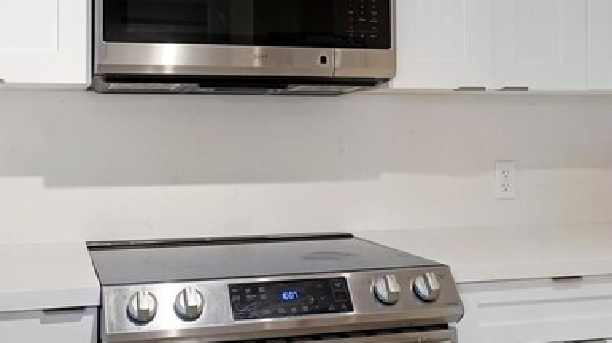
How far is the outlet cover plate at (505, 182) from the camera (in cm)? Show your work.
Edge pixels: (505, 161), (505, 199)
Physical span ≈ 12.6 cm
Apparent span = 199 − 161 = 38 px
Focal length ≈ 730 px
Depth = focal length × physical span / apparent span = 730 × 12.6 / 38 = 242.1 cm
